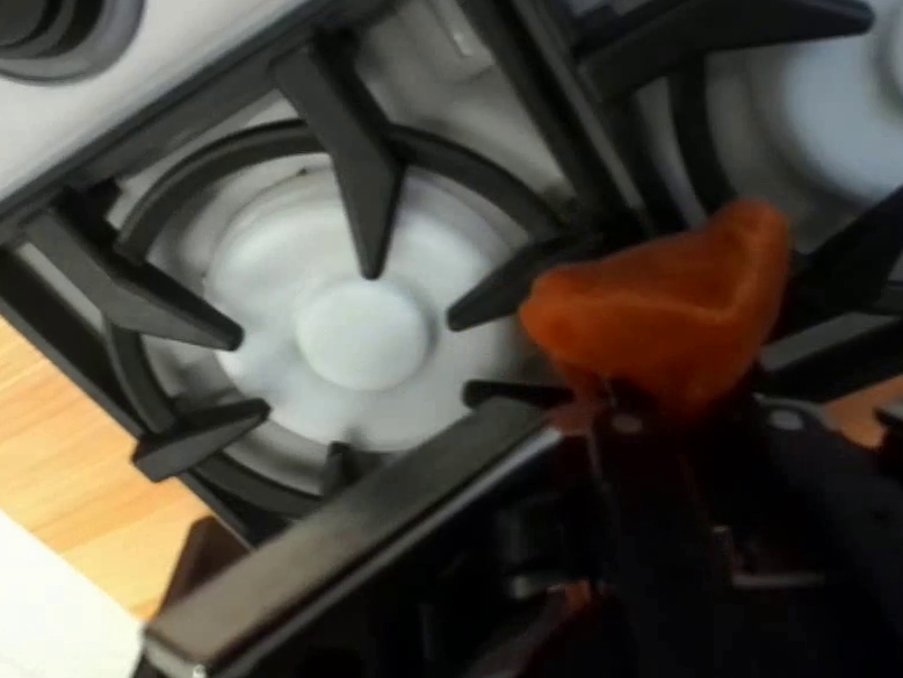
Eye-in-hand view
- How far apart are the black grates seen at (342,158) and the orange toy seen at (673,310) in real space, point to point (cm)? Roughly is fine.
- 7 cm.
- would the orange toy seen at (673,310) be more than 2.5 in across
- No.
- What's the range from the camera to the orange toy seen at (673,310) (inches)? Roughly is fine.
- 5 in.
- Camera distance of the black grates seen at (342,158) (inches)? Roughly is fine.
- 6 in.
